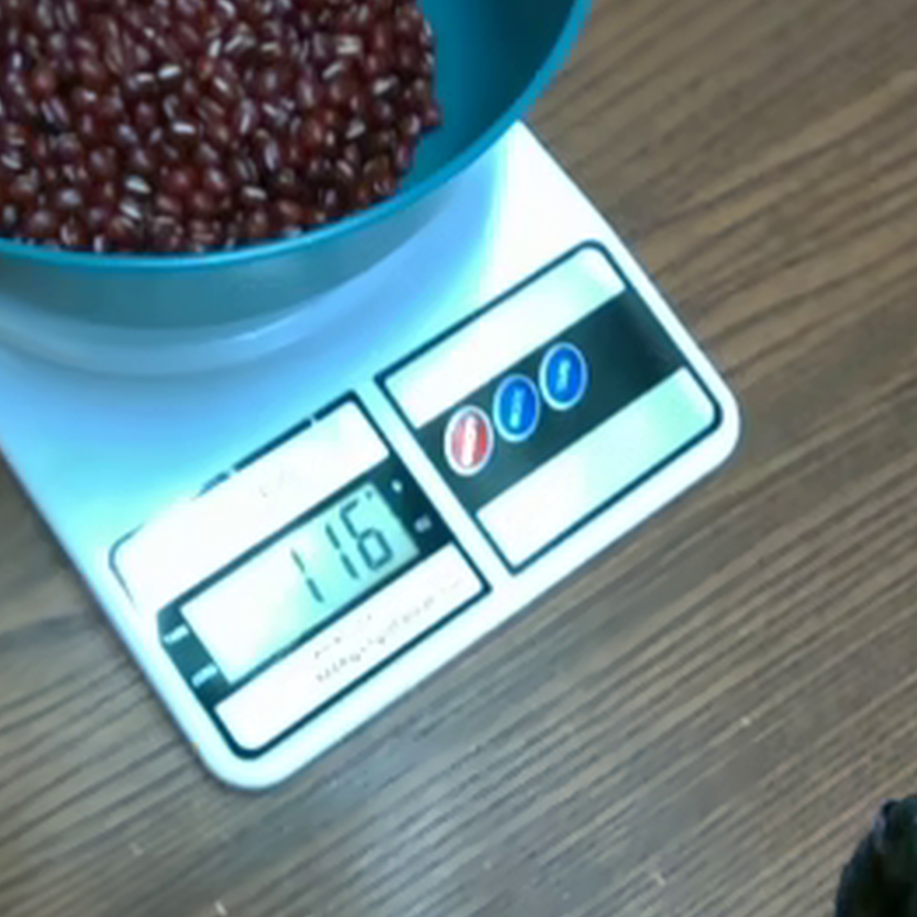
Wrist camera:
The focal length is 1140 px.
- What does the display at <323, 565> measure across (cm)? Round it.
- I'd estimate 2 centimeters.
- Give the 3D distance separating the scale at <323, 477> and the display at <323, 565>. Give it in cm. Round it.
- They're about 2 centimeters apart.
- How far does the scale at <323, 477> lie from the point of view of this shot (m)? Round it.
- 0.26 meters.
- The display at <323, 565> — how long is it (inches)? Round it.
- I make the display at <323, 565> about 2 inches.
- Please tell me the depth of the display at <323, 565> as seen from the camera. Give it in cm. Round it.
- The display at <323, 565> sits about 25 centimeters away.
